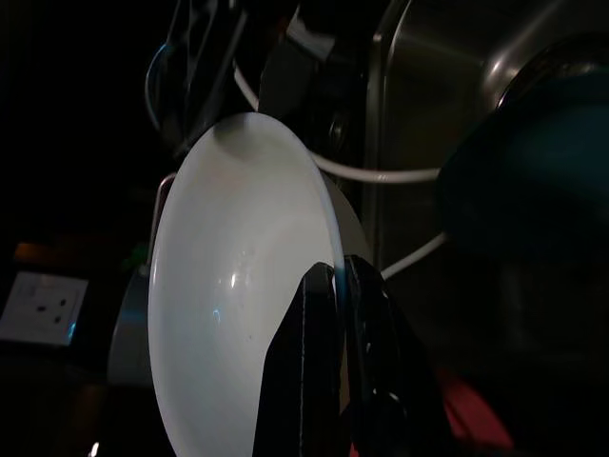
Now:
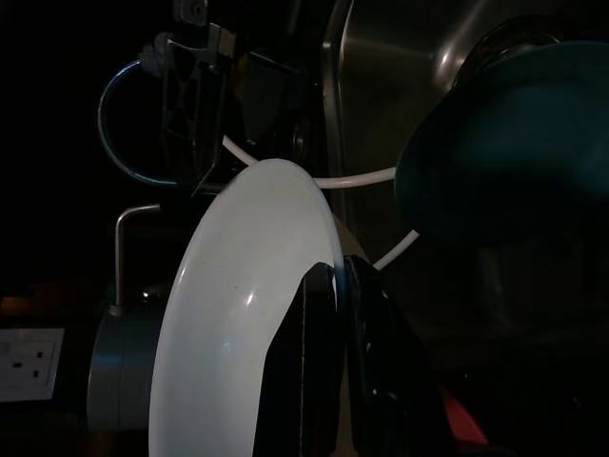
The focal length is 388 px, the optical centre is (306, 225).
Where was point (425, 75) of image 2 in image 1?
[474, 82]
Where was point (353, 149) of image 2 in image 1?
[390, 146]
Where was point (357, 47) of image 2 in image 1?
[409, 44]
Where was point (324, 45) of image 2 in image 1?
[374, 37]
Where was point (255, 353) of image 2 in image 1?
hidden
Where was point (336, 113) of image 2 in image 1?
[378, 108]
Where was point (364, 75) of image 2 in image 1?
[412, 73]
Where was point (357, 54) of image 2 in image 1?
[408, 52]
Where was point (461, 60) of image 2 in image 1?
[515, 71]
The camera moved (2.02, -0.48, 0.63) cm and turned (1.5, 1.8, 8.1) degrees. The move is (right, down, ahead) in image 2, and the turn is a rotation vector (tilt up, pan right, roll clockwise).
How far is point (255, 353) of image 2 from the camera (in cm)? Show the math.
Same point in image 1: hidden, so can't triangulate
Depth ≈ 18.6 cm
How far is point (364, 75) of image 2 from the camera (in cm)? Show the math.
Same point in image 1: (412, 73)
Lens distortion: small
Without the rotation = (412, 73) rotated by (-1.5, -1.8, -8.1) degrees = (377, 73)
Parallax in x = 377 - 364 = 13 px
Pixels from centre = 377 - 306 = 71 px
Depth = (focal length * move right - pixels from centre * move ahead) / parallax = (388 * 2.02 - 71 * 0.63) / 13 = (783.76 - 44.73) / 13 = 739.03 / 13 = 56.8 cm
